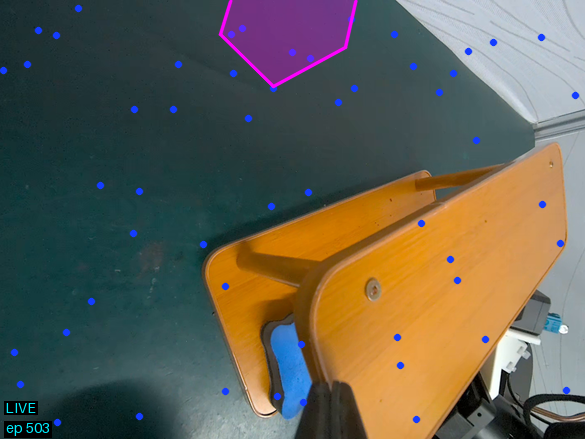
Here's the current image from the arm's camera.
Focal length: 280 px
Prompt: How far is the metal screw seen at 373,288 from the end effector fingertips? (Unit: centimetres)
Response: 3.8

